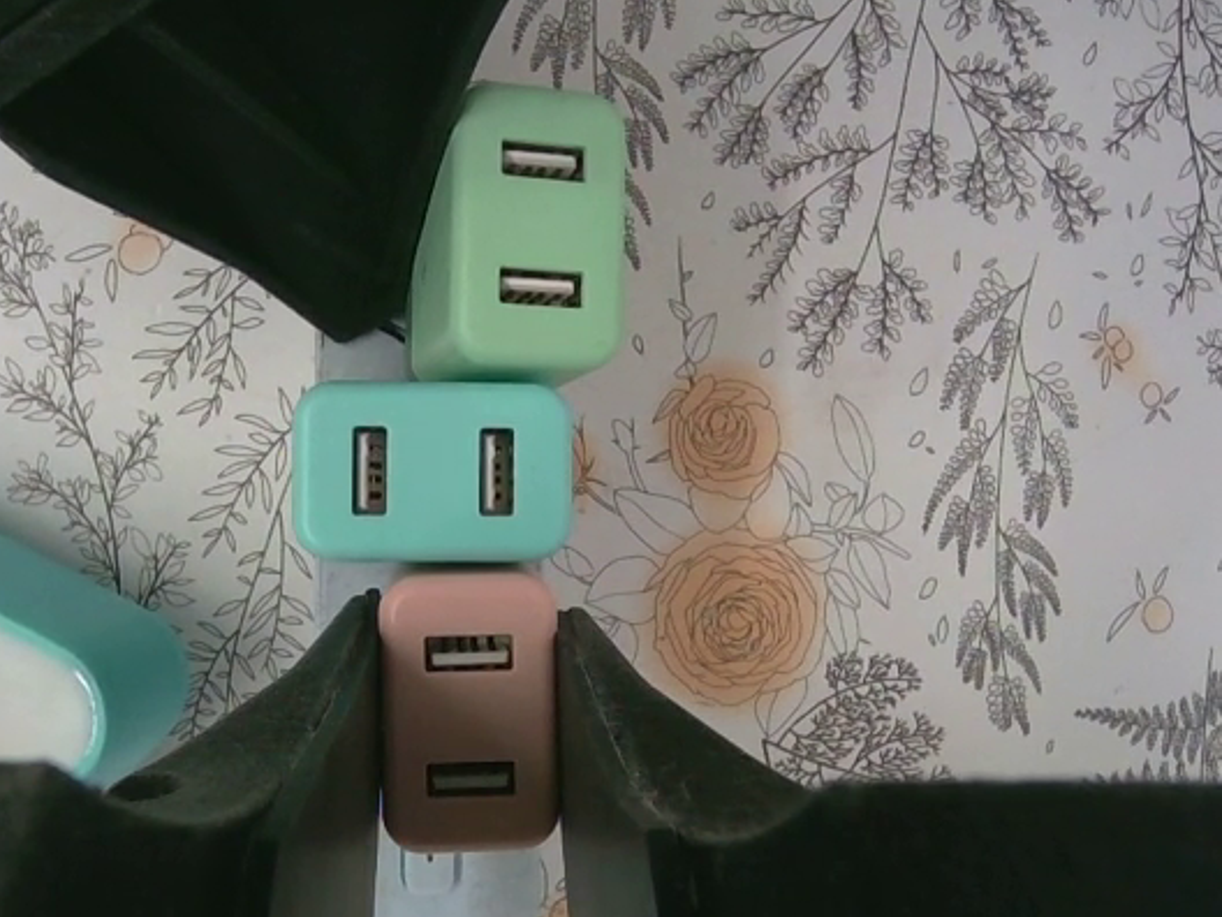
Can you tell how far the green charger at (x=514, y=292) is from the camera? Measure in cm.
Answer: 12.9
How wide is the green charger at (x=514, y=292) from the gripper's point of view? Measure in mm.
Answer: 31
